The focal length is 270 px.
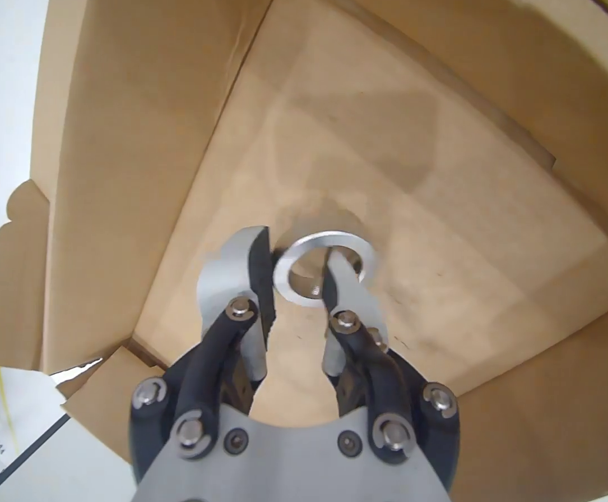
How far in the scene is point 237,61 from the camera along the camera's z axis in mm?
117

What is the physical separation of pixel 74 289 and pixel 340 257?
0.15 m

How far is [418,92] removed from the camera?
107 millimetres

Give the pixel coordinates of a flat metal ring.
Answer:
(336,237)

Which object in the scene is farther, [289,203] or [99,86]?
[289,203]

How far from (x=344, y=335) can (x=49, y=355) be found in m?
0.22

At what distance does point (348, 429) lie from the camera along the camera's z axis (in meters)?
0.06

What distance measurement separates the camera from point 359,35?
0.10 meters

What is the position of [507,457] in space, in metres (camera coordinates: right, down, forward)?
(0.095, 0.096, 0.118)

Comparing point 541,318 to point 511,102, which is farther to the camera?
point 541,318

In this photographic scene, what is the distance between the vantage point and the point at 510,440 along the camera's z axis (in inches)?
4.78

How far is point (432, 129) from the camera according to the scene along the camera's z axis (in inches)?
4.34

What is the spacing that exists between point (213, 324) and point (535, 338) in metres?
0.15

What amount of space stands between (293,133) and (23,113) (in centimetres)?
43.3

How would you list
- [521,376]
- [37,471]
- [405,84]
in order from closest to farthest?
[405,84]
[521,376]
[37,471]

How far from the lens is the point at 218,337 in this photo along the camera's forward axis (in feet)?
0.25

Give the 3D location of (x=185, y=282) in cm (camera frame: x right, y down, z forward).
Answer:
(-8.5, 2.2, 18.7)

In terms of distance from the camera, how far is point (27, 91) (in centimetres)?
29.8
